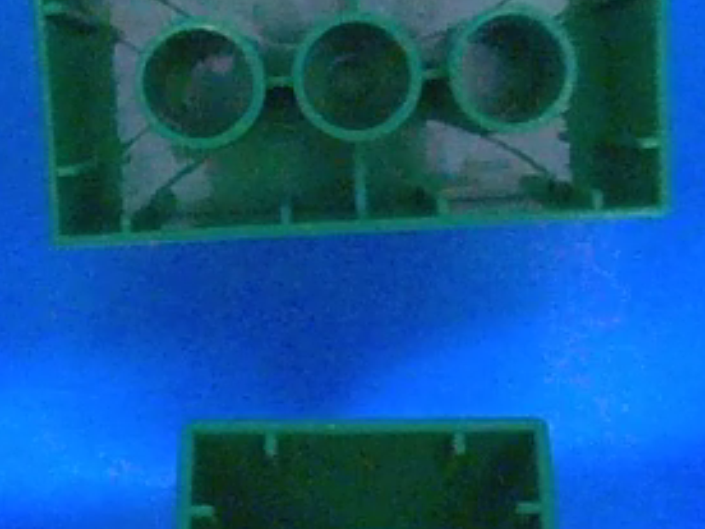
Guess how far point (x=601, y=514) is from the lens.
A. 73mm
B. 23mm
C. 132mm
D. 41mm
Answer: C
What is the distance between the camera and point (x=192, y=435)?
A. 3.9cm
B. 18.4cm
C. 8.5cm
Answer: C
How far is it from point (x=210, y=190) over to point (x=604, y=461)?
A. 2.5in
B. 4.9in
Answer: A
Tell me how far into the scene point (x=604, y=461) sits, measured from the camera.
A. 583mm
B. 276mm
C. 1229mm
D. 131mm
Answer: D
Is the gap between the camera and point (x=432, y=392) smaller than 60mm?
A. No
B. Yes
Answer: A
